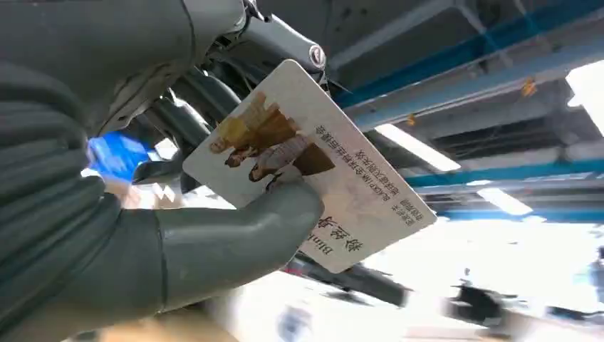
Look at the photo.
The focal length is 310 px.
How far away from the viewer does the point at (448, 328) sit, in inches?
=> Close to 16.0 in.
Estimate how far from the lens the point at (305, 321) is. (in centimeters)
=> 71.8 cm, roughly.
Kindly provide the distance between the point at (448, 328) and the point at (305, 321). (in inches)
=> ~15.5 in
